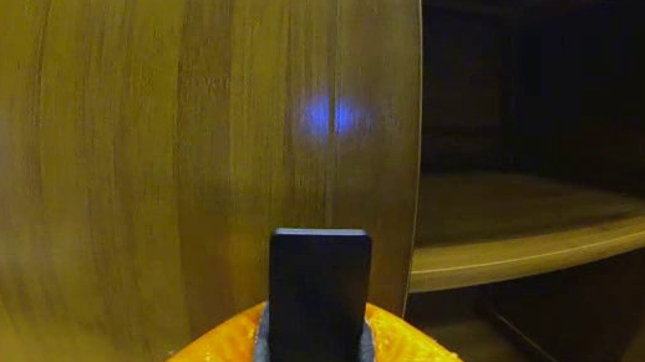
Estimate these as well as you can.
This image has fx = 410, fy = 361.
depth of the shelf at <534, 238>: 7.9 inches
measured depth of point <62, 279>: 5.6 inches
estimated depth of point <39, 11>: 4.6 inches
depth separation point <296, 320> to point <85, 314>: 0.8 inches
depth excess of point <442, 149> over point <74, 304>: 15.6 inches
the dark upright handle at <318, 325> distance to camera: 5.0 inches
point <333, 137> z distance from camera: 5.6 inches
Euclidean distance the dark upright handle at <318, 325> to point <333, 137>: 3.0 inches
